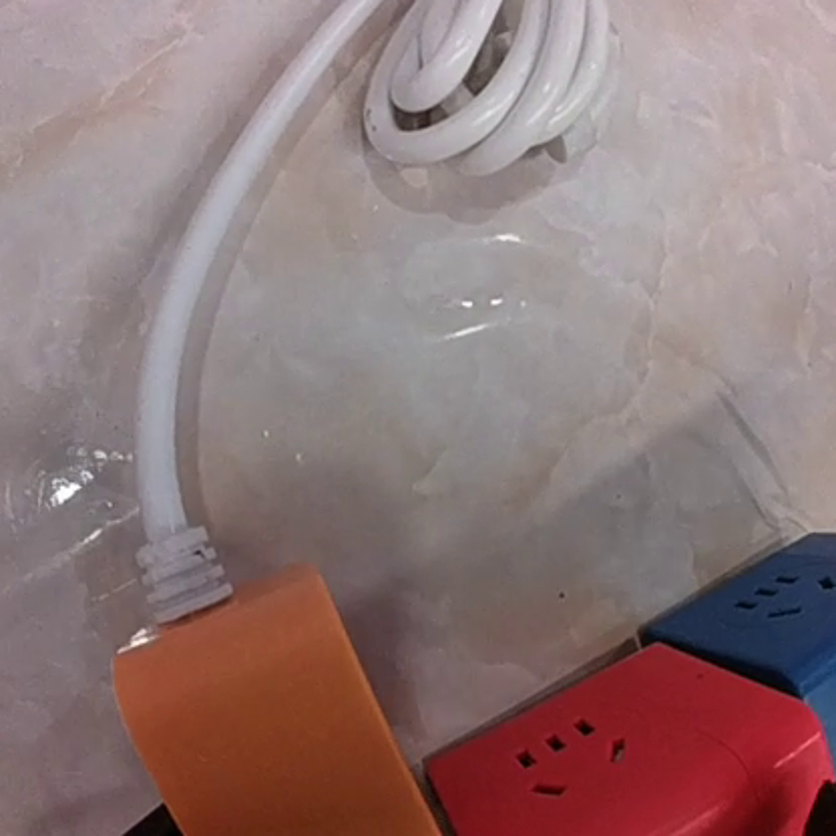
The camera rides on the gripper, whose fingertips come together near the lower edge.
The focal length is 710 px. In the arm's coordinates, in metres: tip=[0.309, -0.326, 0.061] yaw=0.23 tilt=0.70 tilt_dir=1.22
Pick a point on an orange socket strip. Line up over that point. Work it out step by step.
Orange socket strip: at (266, 744)
Going straight down, the gripper lands at: (424, 766)
Gap right in the image ≈ -0.034 m
Gap up in the image ≈ 0.018 m
Image right, in the arm's axes = (cos(yaw), sin(yaw)) = (cos(0.23), sin(0.23)) = (0.974, 0.228)
Image up, in the arm's axes = (-sin(yaw), cos(yaw)) = (-0.228, 0.974)
Move = gap right · image right + gap up · image up = -0.034 · (0.974, 0.228) + 0.018 · (-0.228, 0.974) = (-0.037, 0.010) m
New position = tip + move = (0.309, -0.326) + (-0.037, 0.010) = (0.272, -0.316) m
Length of the move = √((-0.037)² + 0.010²) = 0.038 m
Lined up to begin with (within 0.02 m)? 0.038 ≥ 0.02, so no
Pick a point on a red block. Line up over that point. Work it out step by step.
Red block: at (628, 814)
Going straight down, the gripper lands at: (424, 766)
Gap right in the image ≈ 0.019 m
Gap up in the image ≈ 0.000 m
Image right, in the arm's axes = (cos(yaw), sin(yaw)) = (cos(0.23), sin(0.23)) = (0.974, 0.228)
Image up, in the arm's axes = (-sin(yaw), cos(yaw)) = (-0.228, 0.974)
Move = gap right · image right + gap up · image up = 0.019 · (0.974, 0.228) + 0.000 · (-0.228, 0.974) = (0.019, 0.004) m
New position = tip + move = (0.309, -0.326) + (0.019, 0.004) = (0.328, -0.322) m
Length of the move = √(0.019² + 0.004²) = 0.019 m
Lined up to begin with (within 0.02 m)? 0.019 < 0.02, so yes
